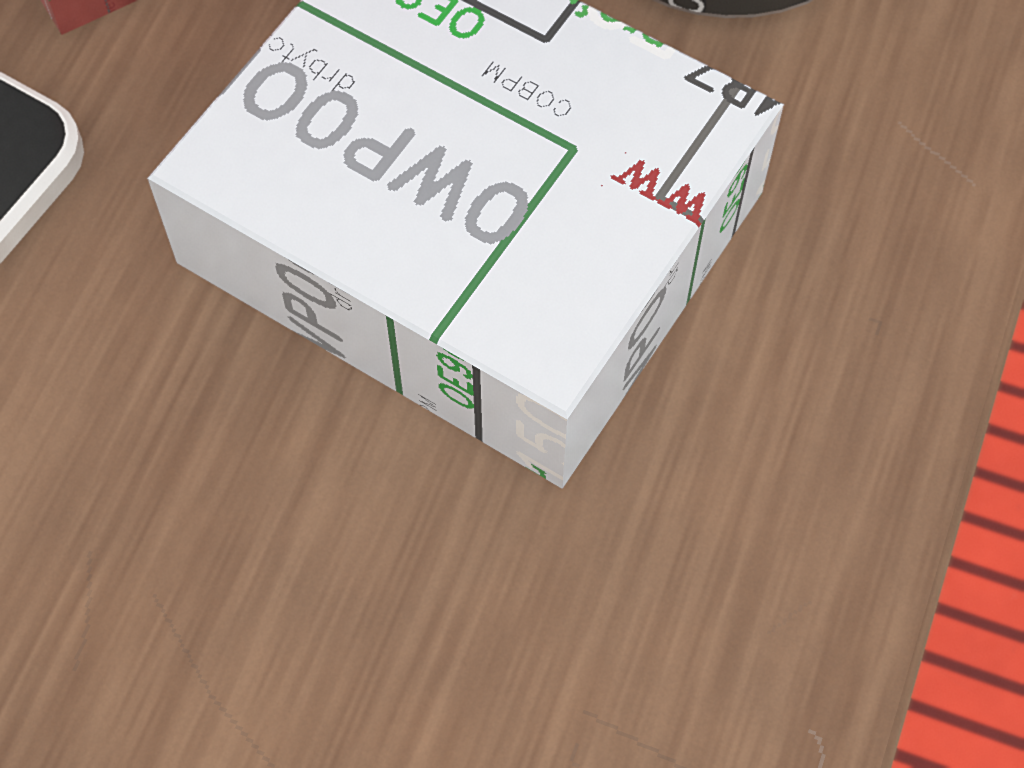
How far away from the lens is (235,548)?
0.305 m

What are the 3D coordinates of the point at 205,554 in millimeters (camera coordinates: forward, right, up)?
(305, -54, -30)

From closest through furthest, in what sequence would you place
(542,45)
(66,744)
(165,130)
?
(66,744), (542,45), (165,130)

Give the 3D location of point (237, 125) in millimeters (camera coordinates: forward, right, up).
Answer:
(307, -49, 46)

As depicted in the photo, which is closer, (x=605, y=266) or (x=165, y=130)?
(x=605, y=266)

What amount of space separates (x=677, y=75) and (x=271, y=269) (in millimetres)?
81

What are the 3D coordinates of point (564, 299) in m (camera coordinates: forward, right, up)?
(0.292, 0.009, 0.014)

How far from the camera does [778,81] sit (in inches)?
13.76

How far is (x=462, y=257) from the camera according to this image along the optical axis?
295 mm

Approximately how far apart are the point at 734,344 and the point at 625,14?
0.079 metres

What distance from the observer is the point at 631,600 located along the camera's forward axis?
301mm

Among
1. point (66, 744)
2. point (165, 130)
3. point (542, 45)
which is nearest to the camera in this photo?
point (66, 744)

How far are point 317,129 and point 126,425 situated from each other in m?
0.065

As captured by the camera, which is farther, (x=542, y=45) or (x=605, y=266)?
(x=542, y=45)

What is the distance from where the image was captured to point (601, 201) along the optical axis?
0.300 meters

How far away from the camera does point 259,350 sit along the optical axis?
32.3 cm

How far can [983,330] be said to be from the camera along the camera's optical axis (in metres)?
0.325

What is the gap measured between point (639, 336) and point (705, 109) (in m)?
0.043

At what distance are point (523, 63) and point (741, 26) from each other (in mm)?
64

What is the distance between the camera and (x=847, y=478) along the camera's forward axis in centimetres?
31.1

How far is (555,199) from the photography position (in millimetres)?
300

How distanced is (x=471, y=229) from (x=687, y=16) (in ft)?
0.289
